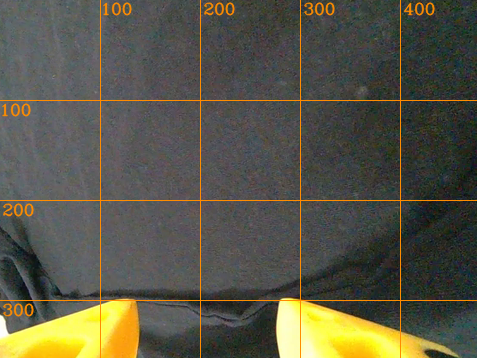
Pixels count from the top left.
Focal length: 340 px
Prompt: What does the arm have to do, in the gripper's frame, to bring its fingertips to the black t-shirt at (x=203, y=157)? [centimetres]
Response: Left: 0.2 centimetres; up: 1.8 centimetres; forward: 7.7 centimetres.

